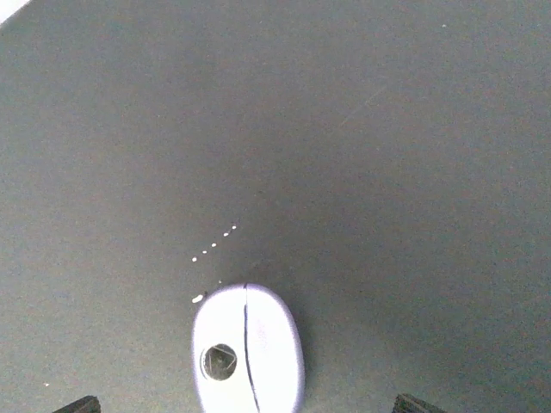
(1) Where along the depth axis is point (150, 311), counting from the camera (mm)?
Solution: about 187 millimeters
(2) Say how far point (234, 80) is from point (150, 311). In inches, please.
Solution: about 5.7 inches
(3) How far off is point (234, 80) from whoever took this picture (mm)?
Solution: about 230 millimeters
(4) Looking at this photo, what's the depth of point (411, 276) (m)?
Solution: about 0.181 meters
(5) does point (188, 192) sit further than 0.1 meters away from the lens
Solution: yes
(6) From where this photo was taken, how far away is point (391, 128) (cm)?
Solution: about 20.7 centimeters
